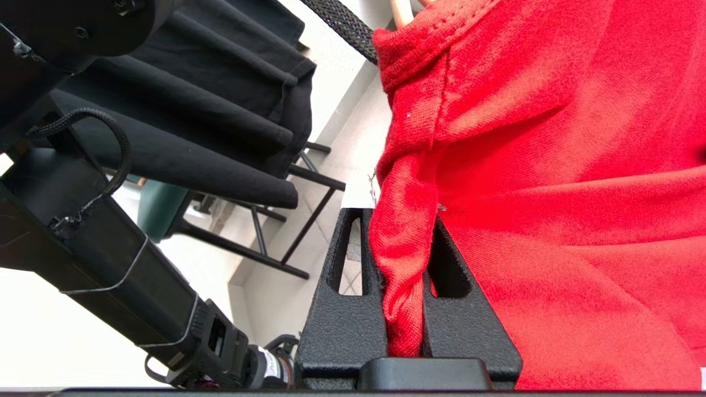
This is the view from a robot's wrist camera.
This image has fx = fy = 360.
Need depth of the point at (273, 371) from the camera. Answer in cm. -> I'd say 51.1 cm.
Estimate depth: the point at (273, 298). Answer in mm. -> 1559 mm or so.
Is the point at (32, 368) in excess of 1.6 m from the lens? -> No.
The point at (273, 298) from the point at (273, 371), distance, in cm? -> About 109.0 cm, straight-line.
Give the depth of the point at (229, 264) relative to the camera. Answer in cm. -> 174.3 cm.
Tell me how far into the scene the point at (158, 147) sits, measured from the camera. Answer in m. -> That's 0.451 m.
